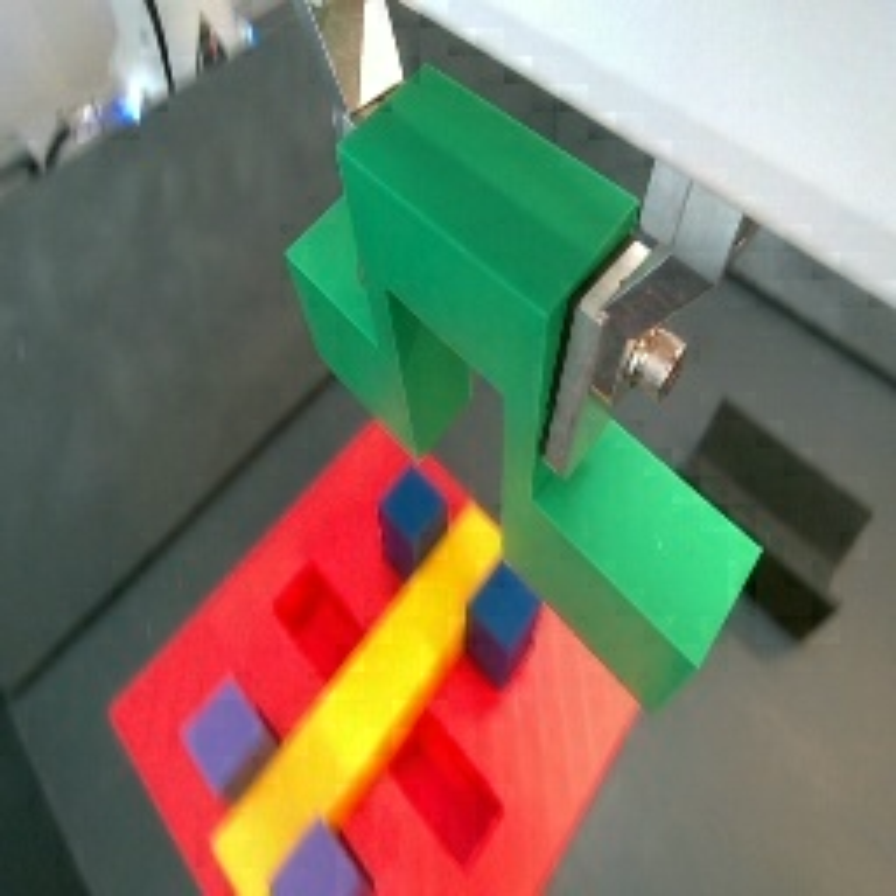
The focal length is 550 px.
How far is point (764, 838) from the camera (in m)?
0.339
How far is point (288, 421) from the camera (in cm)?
48.1
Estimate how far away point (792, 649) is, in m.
0.389
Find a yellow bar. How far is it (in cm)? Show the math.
Position in the image: (365, 701)
Opposite edges: (330, 679), (404, 737)
Size in the image = sqrt((404 - 330)^2 + (737 - 679)^2) = 94 px
Physical size: about 4.9 cm
Depth = focal length * physical size / size in the image = 550 * 4.9 / 94 = 28.7 cm
